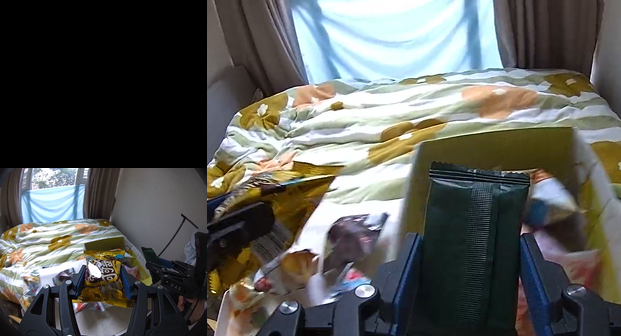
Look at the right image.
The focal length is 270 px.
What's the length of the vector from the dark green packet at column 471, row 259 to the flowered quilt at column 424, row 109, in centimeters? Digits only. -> 97.7
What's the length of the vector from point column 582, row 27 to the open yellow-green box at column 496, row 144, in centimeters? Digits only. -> 122.0
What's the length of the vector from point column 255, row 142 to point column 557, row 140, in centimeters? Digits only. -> 127.2
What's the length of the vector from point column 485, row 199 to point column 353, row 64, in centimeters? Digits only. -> 167.5
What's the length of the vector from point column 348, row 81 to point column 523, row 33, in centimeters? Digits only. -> 98.8
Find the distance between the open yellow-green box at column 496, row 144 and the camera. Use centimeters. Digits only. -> 40.3
